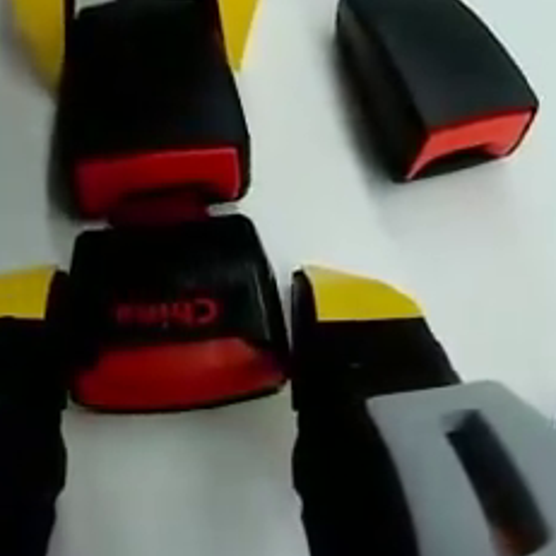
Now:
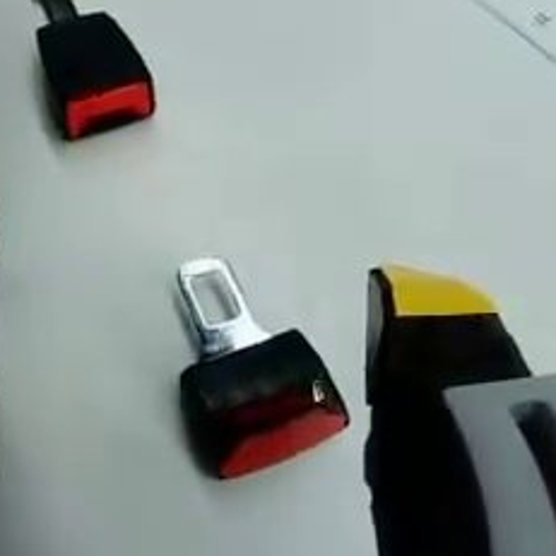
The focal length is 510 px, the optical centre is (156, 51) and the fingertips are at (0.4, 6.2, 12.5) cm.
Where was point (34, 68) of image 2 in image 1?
[333, 37]
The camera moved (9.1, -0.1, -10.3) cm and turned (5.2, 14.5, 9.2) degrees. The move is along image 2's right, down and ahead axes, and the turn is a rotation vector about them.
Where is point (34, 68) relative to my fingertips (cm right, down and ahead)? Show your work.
Same point in image 1: (333, 37)
Lens distortion: small
Corrected for the turn = (333, 37) rotated by (-5.2, -14.5, -9.2) degrees = (197, 66)
Shift in x = 197 - 34 = 163 px
Pixels from centre = 197 - 156 = 41 px
Depth = (focal length · move right - pixels from centre · move ahead) / shift = (510 · 9.1 - 41 · (-10.3)) / 163 = (4641 - (-422.3)) / 163 = 5063.3 / 163 = 31.1 cm
Right of the camera = (x - centre x) · depth / focal length = (34 - 156) · 31.1 / 510 = -7.4 cm
Down from the camera = (y - centre y) · depth / focal length = (68 - 51) · 31.1 / 510 = 1.0 cm
Offset = (right, down, depth) - fingertips = (-7.4, 1.0, 31.1) - (0.4, 6.2, 12.5) = (-7.8, -5.2, 18.6) cm
Between the fingers? no
